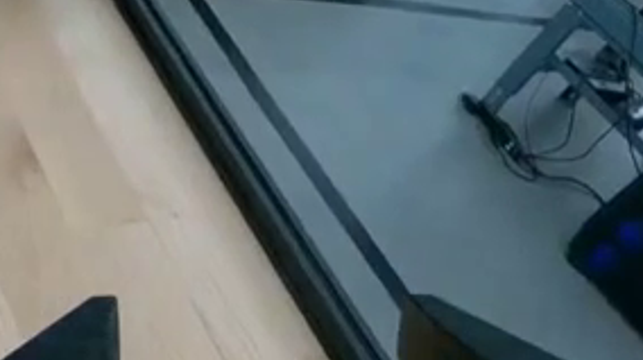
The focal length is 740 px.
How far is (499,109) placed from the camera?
287.5 centimetres

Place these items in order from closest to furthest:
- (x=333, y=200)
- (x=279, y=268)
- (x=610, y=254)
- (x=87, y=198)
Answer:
(x=87, y=198) < (x=279, y=268) < (x=333, y=200) < (x=610, y=254)

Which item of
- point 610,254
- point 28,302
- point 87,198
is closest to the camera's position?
point 28,302

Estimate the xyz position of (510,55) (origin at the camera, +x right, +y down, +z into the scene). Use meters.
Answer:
(0.799, -0.540, 3.402)

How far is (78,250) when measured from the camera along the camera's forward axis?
35.3 cm

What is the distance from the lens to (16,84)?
41.0cm

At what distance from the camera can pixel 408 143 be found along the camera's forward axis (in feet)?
7.946

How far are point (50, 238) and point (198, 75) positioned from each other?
17.2 centimetres

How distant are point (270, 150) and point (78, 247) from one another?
1.648 metres

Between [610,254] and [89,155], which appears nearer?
[89,155]

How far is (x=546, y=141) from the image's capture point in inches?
115.11

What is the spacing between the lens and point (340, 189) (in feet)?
6.753

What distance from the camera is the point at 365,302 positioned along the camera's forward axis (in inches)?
70.21

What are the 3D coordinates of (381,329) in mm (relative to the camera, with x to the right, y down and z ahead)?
(132, 350, 1754)

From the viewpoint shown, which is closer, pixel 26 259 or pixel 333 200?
pixel 26 259

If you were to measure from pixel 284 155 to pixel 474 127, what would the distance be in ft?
3.144

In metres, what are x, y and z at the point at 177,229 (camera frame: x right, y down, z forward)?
(-0.081, 0.028, 0.400)

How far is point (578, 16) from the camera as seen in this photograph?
2648 millimetres

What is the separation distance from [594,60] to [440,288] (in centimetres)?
137.4

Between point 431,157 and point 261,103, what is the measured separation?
619 mm

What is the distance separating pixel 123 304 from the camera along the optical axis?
34.6cm

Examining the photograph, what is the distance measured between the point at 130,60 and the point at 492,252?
1879 millimetres

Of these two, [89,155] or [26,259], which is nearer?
[26,259]
